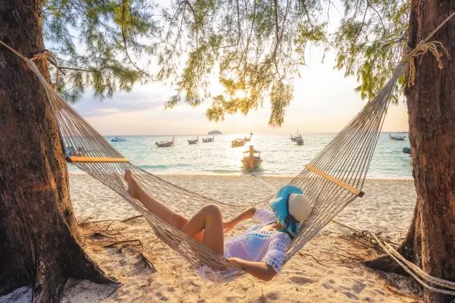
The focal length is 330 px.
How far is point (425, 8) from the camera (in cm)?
183.9
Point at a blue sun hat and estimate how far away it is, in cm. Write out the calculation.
Location: (290, 207)
Edge pixels: (288, 185), (294, 235)
Span in the image = sqrt((294 - 288)^2 + (235 - 185)^2) = 50 px
Real span: about 34.8 cm
Distance from the camera = focal length * real span / span in the image = 330 * 34.8 / 50 = 229.7 cm
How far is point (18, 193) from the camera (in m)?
2.27
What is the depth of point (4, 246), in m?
2.34
